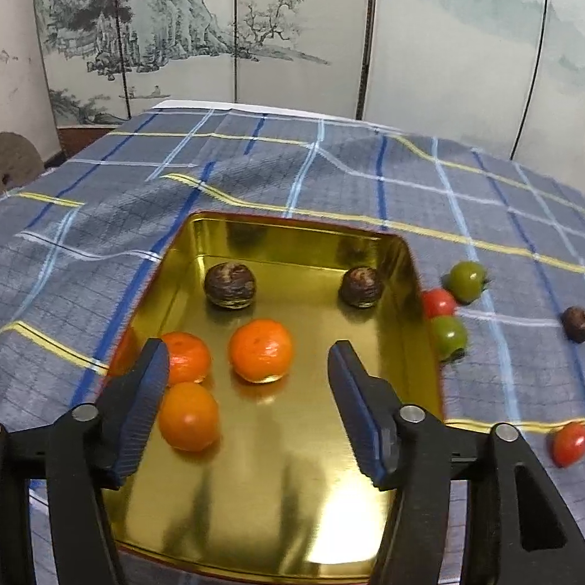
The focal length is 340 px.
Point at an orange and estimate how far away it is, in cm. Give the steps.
Pixel: (259, 348)
Edge pixels: (228, 350), (293, 350)
Apparent size = 293 − 228 = 65 px
True size ≈ 3.9 cm
Depth = focal length × true size / apparent size = 340 × 3.9 / 65 = 20.4 cm
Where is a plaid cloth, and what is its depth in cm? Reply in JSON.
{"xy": [11, 333], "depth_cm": 20.1}
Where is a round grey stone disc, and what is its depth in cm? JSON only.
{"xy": [2, 162], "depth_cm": 120.2}
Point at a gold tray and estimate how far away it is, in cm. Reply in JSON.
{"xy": [278, 504], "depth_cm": 15.2}
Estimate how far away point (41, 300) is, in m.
0.23
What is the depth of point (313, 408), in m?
0.20
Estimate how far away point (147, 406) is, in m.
0.09
